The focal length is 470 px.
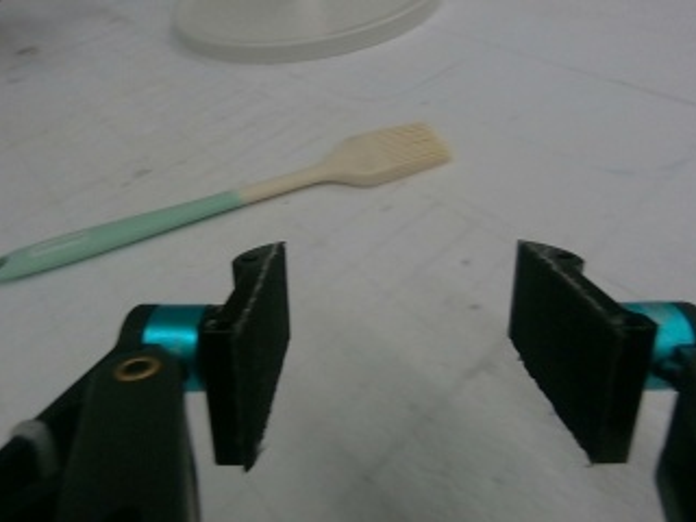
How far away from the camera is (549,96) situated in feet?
0.782

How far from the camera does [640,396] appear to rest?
0.226 ft

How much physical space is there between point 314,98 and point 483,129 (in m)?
0.097

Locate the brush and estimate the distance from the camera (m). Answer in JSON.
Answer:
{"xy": [218, 205], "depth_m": 0.204}

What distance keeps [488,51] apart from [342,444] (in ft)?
0.814

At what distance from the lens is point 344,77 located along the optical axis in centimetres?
27.9

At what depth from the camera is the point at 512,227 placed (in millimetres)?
178

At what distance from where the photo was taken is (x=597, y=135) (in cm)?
21.1

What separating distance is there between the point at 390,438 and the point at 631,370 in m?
0.076

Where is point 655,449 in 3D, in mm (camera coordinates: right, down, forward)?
(78, 48, 118)

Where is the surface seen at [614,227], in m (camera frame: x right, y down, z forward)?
(0.098, -0.012, 0.172)

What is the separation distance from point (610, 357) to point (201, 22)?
357mm

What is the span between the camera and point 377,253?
17.8 centimetres

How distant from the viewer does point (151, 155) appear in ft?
0.807

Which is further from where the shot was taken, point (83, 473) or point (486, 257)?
point (486, 257)

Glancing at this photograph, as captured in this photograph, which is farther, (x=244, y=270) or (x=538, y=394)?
(x=538, y=394)

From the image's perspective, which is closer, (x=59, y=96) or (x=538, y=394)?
(x=538, y=394)

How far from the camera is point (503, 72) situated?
260mm
